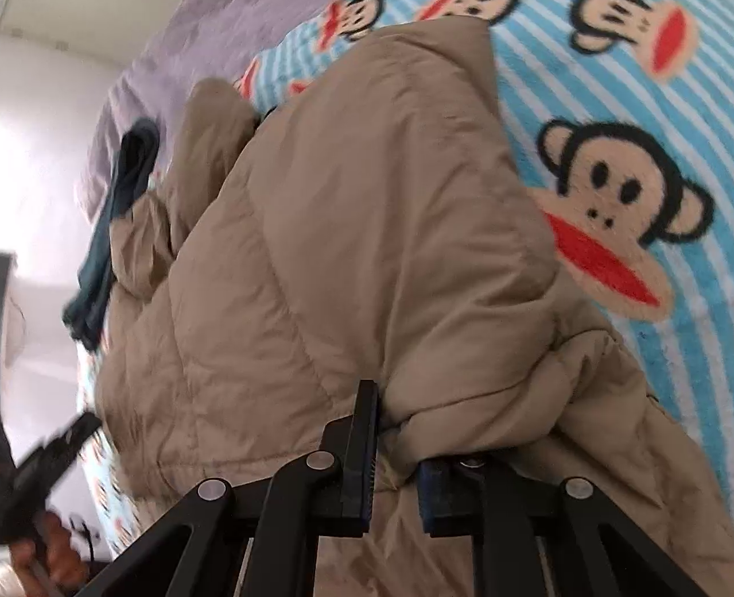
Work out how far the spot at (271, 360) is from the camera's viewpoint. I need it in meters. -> 0.134 meters
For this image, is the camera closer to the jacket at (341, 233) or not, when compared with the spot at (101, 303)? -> yes
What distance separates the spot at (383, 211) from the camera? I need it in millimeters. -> 103 millimeters
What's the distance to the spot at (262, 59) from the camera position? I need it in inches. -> 11.8 inches
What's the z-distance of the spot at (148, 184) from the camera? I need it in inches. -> 19.2 inches
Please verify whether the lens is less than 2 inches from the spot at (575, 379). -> no
